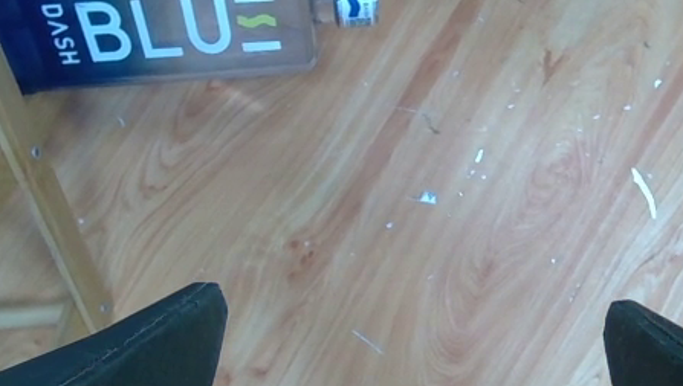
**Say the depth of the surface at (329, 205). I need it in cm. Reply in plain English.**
In this image, the depth of the surface at (329, 205) is roughly 40.5 centimeters.

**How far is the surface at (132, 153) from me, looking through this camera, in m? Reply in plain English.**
From the viewpoint of this photo, the surface at (132, 153) is 0.416 meters away.

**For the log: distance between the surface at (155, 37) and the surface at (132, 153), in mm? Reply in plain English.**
Between the surface at (155, 37) and the surface at (132, 153), the distance is 105 millimeters.

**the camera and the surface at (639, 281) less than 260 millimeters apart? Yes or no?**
No

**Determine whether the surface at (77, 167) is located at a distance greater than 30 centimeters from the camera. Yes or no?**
Yes

